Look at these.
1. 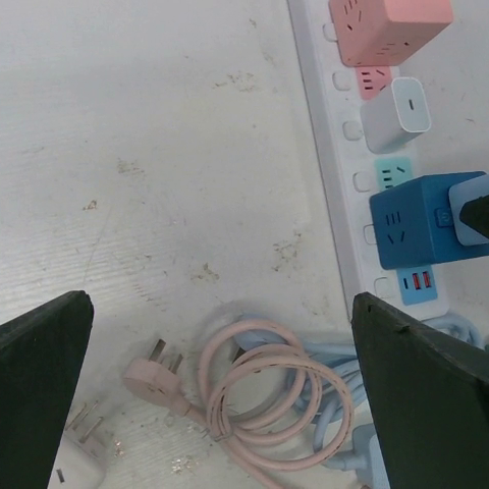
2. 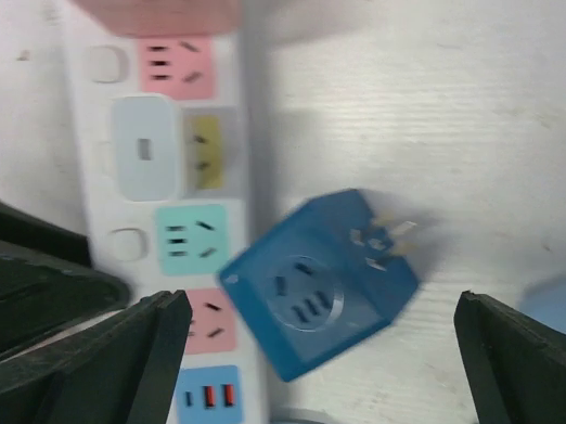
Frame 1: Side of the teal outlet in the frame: right.
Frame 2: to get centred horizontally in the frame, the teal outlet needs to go right.
